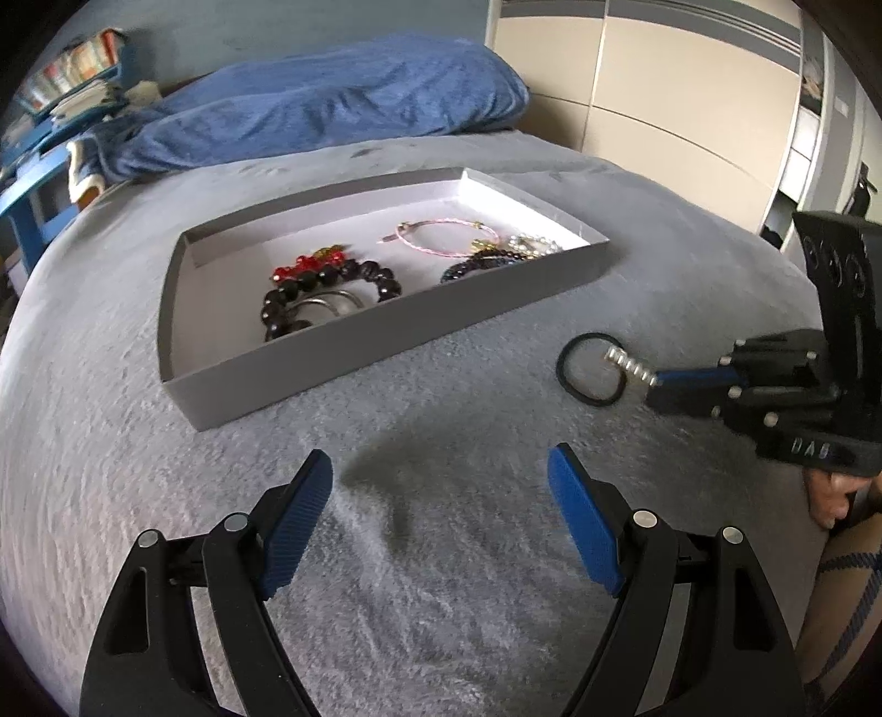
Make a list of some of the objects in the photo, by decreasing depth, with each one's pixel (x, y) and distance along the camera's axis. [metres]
black bead bracelet: [483, 260]; 0.237 m
red bead bracelet: [334, 255]; 0.231 m
black bead bracelet: [274, 315]; 0.167 m
gray cardboard box: [215, 364]; 0.112 m

